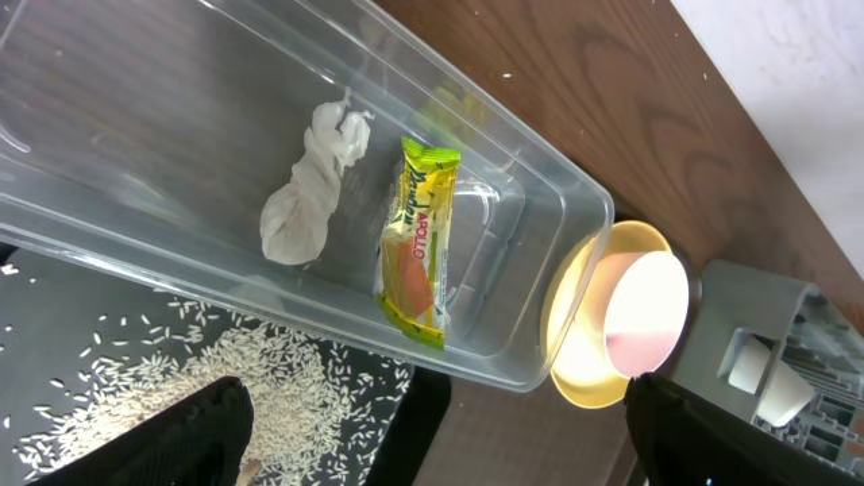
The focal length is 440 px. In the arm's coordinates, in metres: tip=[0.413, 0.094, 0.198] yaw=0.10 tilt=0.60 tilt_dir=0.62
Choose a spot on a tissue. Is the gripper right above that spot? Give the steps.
Tissue: at (311, 189)
Going straight down, the gripper lands at: (272, 256)
Gap right in the image ~ 0.023 m
Gap up in the image ~ 0.037 m
Image right, in the arm's axes = (cos(yaw), sin(yaw)) = (cos(0.10), sin(0.10)) = (0.995, 0.100)
Image up, in the arm's axes = (-sin(yaw), cos(yaw)) = (-0.100, 0.995)
Move = gap right * image right + gap up * image up = 0.023 * (0.995, 0.100) + 0.037 * (-0.100, 0.995) = (0.019, 0.039) m
New position = tip + move = (0.413, 0.094) + (0.019, 0.039) = (0.432, 0.133) m
Distance to move = sqrt(0.019**2 + 0.039**2) = 0.043 m
Lined up (within 0.02 m)? 0.043 >= 0.02, so no
